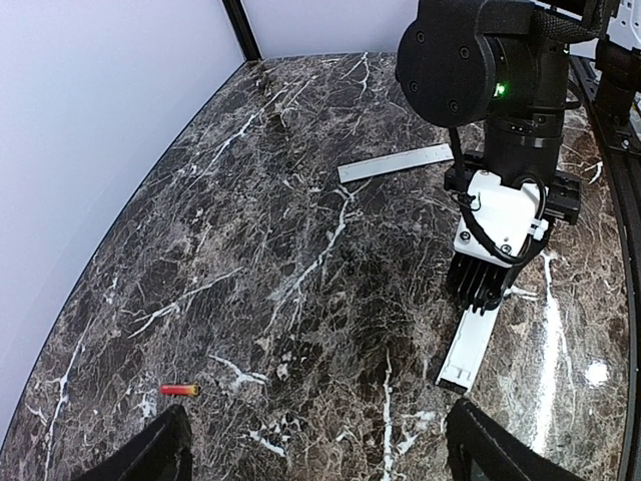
1. When the pale-grey strip seen at (396, 163) is spotted before the red-orange battery seen at (181, 389) during a straight side-to-side glance across the photo, toward which side, right or left, is the glance moving?
a: left
b: right
a
2. Scanning the image from left to right, is the red-orange battery seen at (181, 389) passed before the pale-grey strip seen at (396, 163)?
a: no
b: yes
b
